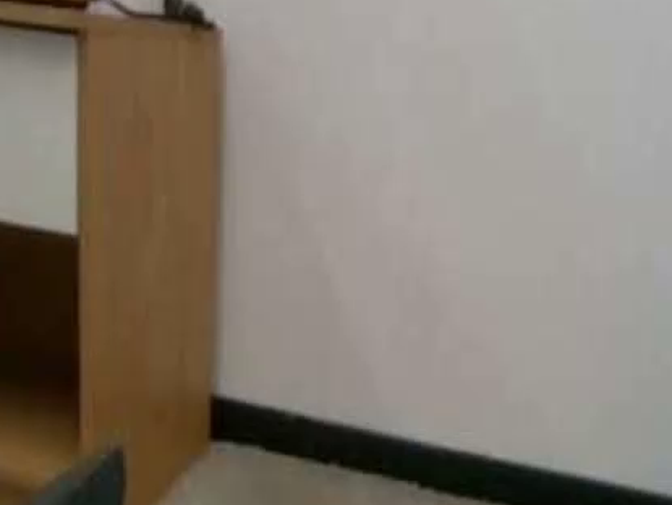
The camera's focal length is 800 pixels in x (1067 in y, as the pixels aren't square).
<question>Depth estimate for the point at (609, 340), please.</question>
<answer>The scene depth at the point at (609, 340) is 0.994 metres.</answer>
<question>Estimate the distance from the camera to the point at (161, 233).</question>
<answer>The range from the camera to the point at (161, 233) is 0.957 metres.</answer>
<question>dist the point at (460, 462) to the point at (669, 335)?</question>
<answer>The distance separating the point at (460, 462) and the point at (669, 335) is roughly 0.296 metres.</answer>
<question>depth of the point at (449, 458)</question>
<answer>The point at (449, 458) appears at a camera distance of 1.063 metres.</answer>
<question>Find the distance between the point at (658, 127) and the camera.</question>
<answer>The camera sees the point at (658, 127) at a depth of 0.952 metres.</answer>
